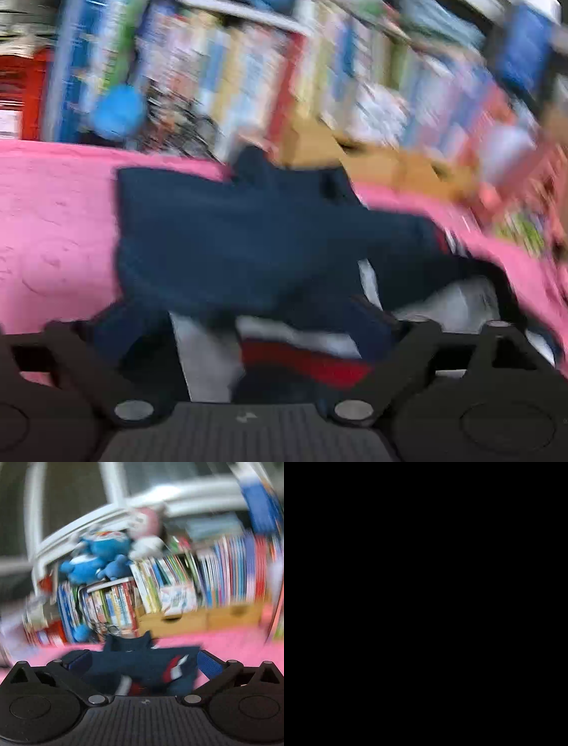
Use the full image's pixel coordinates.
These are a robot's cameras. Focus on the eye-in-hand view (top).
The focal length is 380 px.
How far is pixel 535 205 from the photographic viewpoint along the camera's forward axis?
634 millimetres

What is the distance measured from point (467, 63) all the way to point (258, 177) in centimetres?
53.2

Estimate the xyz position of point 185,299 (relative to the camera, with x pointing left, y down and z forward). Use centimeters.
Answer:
(7.1, 5.0, 26.4)

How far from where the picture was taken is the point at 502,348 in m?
0.08

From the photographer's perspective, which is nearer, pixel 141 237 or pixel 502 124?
pixel 141 237

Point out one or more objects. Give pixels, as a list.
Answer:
- navy jacket [246,246]

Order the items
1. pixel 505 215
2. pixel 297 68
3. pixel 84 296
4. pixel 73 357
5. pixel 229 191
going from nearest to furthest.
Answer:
pixel 73 357
pixel 84 296
pixel 229 191
pixel 297 68
pixel 505 215

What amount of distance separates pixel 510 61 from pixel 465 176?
295 millimetres

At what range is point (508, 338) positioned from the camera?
0.08m

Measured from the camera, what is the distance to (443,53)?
2.080 ft

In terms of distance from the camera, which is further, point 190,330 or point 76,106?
point 76,106

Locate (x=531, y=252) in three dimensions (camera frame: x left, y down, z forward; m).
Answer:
(-0.514, 0.051, 0.653)

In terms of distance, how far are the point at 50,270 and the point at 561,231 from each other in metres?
0.86

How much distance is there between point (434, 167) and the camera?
0.71 meters

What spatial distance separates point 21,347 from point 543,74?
1.01 meters

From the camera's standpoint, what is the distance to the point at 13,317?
0.646 ft

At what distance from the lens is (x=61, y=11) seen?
33.7 cm

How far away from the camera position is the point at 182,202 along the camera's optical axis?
0.35 m
